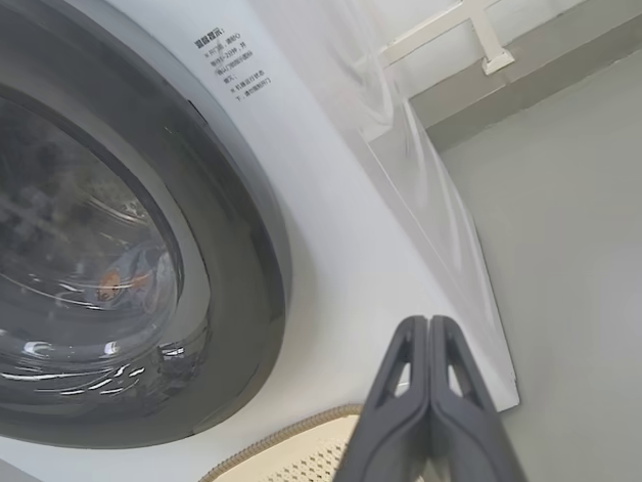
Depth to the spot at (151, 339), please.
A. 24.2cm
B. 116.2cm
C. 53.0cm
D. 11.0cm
C. 53.0cm
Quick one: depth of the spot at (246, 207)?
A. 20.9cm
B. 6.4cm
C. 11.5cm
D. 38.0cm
D. 38.0cm
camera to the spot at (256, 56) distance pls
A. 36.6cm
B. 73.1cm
A. 36.6cm
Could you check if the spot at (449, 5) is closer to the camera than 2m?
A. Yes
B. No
A. Yes
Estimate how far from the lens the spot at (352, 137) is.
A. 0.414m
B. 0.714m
A. 0.414m
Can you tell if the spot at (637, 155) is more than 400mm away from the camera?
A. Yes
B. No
A. Yes
